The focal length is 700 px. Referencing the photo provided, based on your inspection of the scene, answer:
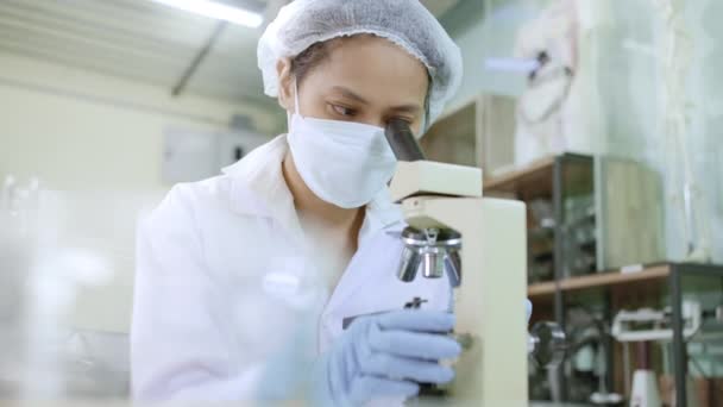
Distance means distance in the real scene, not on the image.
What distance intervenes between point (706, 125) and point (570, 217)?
0.50 metres

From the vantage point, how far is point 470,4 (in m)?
1.02

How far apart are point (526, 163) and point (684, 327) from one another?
651 millimetres

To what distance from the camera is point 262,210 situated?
0.80 metres

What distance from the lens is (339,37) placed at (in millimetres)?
792

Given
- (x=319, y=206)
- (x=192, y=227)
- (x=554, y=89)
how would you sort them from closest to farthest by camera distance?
1. (x=192, y=227)
2. (x=319, y=206)
3. (x=554, y=89)

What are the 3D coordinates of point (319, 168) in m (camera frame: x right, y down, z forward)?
(-0.05, -0.04, 0.83)

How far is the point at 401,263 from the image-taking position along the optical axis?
0.68 m

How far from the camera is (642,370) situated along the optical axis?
1677 mm

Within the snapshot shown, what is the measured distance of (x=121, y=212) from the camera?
71 cm

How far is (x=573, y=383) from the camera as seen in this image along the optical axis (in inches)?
83.4

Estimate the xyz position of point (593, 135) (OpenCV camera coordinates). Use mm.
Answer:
(669, -197, 2004)

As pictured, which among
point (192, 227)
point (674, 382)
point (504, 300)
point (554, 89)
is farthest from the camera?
point (554, 89)

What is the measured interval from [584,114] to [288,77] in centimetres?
140

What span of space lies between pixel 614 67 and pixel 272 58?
4.93 feet

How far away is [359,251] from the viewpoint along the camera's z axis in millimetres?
861

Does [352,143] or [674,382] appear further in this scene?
[674,382]

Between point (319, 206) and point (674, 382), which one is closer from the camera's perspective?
point (319, 206)

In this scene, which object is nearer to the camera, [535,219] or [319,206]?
[319,206]

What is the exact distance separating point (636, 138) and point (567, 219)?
0.31 m

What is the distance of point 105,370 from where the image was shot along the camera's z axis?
653mm

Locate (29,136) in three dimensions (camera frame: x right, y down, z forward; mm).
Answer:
(-326, -66, 684)

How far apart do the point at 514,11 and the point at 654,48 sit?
1.49 feet
